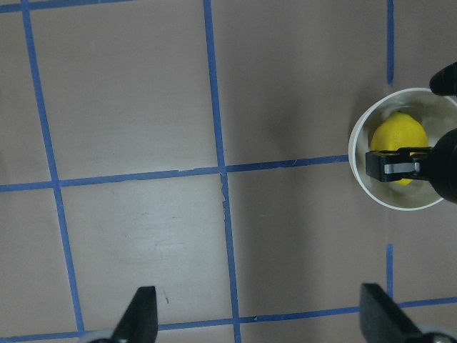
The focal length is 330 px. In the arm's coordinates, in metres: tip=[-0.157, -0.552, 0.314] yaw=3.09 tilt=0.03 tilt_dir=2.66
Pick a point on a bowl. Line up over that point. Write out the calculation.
Bowl: at (435, 111)
Where the gripper would land: (235, 185)
Error right in the picture: about 0.256 m
Error up in the picture: about 0.096 m
Picture right, in the arm's axes = (cos(yaw), sin(yaw)) = (cos(3.09), sin(3.09)) = (-0.999, 0.052)
Picture up, in the arm's axes = (-sin(yaw), cos(yaw)) = (-0.052, -0.999)
Move = error right * picture right + error up * picture up = 0.256 * (-0.999, 0.052) + 0.096 * (-0.052, -0.999) = (-0.261, -0.083) m
New position = tip + move = (-0.157, -0.552) + (-0.261, -0.083) = (-0.418, -0.635) m
Length of the move = sqrt((-0.261)^2 + (-0.083)^2) = 0.274 m
Lined up before moving (within 0.02 m)? 0.274 >= 0.02, so no
